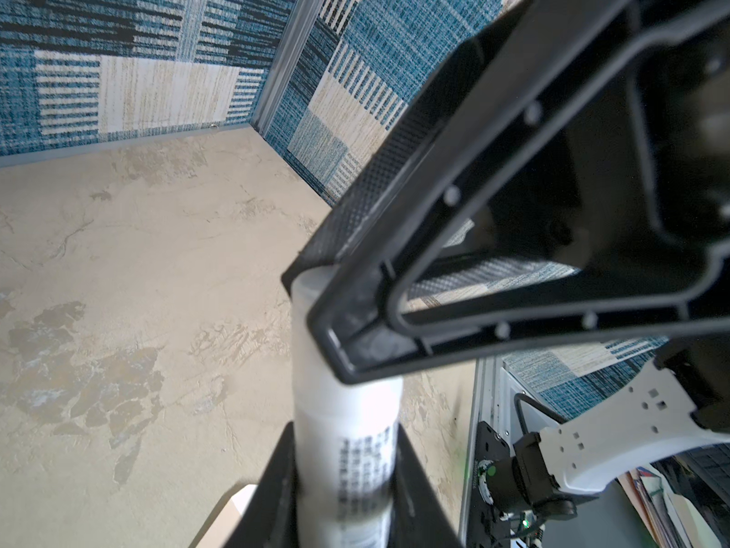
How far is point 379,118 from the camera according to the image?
24.80 inches

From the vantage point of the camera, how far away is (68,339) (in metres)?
0.281

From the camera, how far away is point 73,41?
334mm

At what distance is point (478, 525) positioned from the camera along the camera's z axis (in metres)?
0.452

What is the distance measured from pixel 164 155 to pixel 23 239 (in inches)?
9.21

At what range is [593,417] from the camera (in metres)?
0.363

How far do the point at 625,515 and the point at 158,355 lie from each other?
3.090 ft

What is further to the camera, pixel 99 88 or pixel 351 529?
pixel 99 88

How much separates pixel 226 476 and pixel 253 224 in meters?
0.344

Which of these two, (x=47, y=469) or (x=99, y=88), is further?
(x=99, y=88)

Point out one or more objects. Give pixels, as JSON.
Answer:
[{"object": "small white cylindrical tube", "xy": [347, 416]}]

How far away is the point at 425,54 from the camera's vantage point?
55.1 centimetres

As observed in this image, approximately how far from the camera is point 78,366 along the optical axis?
0.276 m

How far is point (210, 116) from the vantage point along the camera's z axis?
0.595 metres

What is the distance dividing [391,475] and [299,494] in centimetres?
2.3

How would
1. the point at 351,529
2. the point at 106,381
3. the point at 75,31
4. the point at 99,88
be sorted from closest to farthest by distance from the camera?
the point at 351,529 < the point at 106,381 < the point at 75,31 < the point at 99,88

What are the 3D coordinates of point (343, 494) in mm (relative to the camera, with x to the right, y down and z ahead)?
(-5, 45, 68)

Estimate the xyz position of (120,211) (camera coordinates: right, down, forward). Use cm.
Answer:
(-32.2, -7.7, 38.0)
